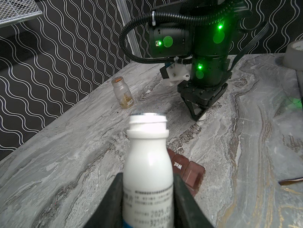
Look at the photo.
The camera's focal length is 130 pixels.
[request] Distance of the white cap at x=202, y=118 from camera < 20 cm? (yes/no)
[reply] no
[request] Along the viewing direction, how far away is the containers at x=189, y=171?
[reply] 0.223 m
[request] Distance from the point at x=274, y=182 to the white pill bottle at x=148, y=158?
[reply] 0.240 m
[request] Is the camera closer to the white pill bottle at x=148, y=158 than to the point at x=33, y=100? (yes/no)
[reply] yes
